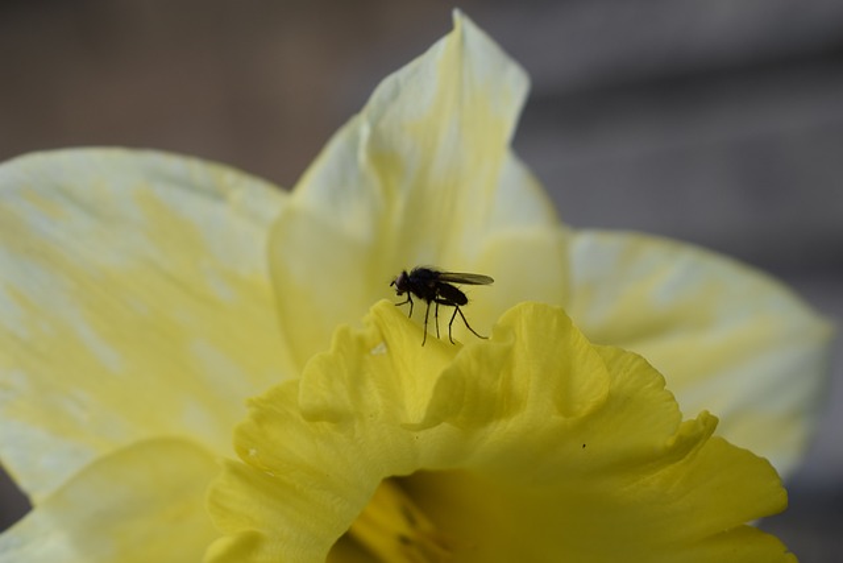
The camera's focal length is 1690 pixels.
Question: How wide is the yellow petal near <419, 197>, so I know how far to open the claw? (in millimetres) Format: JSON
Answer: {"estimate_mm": 23}

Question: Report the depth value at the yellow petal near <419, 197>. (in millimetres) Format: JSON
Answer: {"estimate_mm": 118}

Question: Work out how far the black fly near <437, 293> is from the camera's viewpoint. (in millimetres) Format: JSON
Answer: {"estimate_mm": 108}

